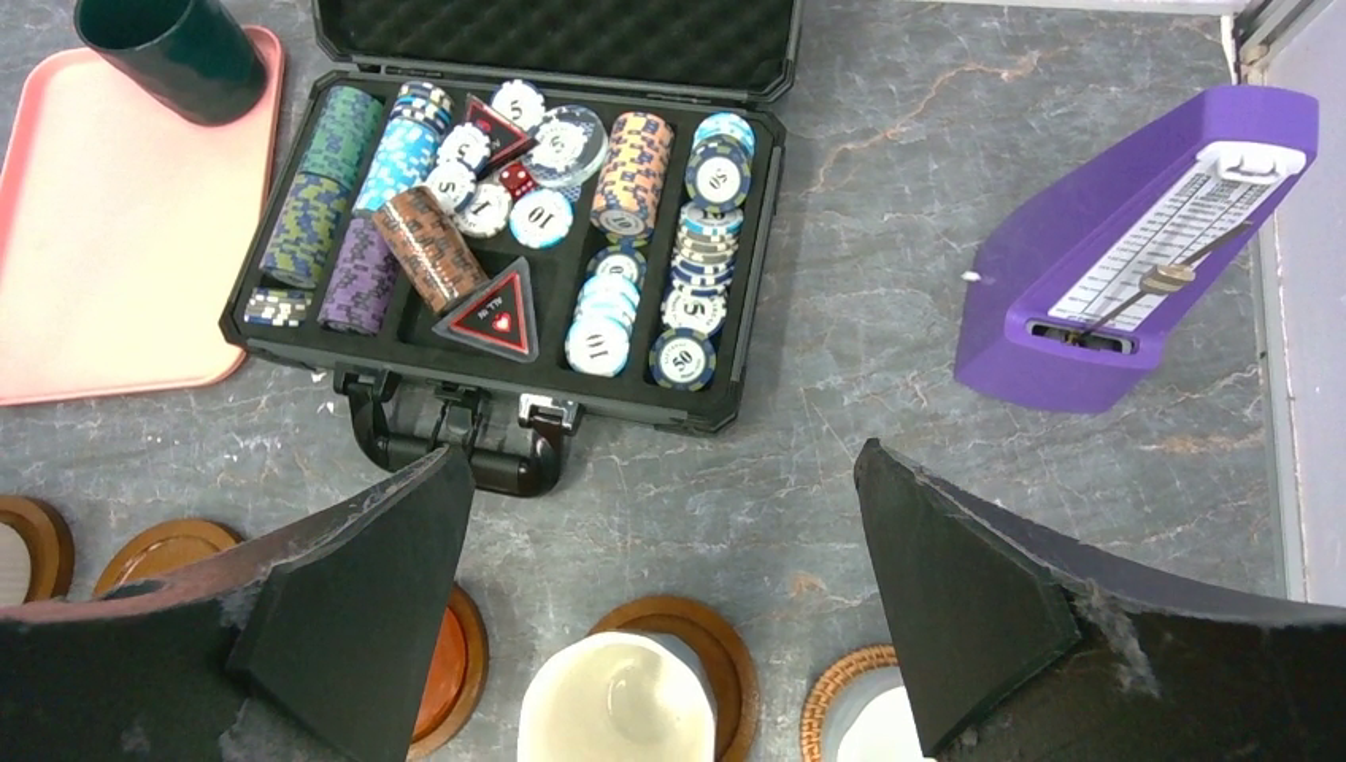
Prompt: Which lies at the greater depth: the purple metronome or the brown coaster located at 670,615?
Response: The brown coaster

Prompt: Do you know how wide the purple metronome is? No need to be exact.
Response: 8cm

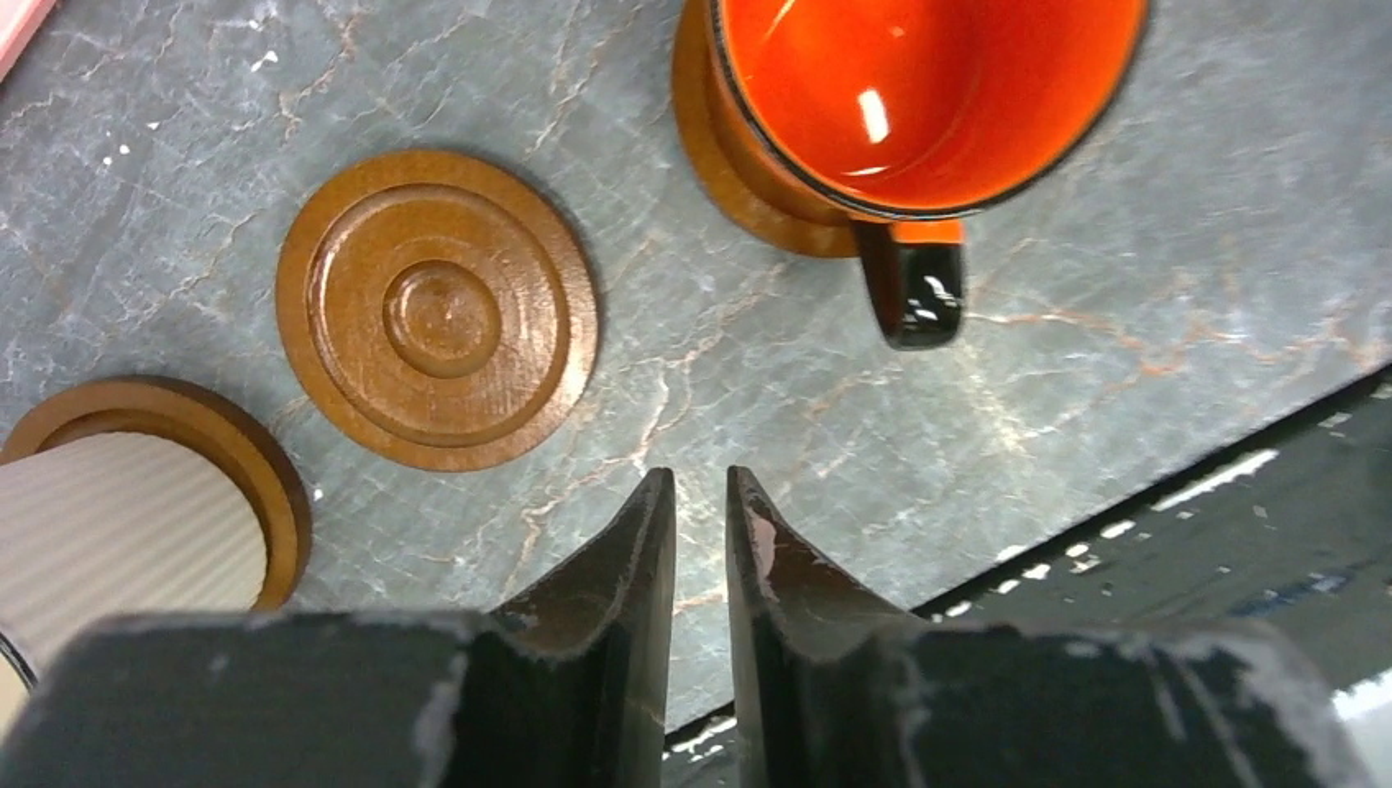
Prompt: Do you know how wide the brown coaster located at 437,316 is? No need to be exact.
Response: 11cm

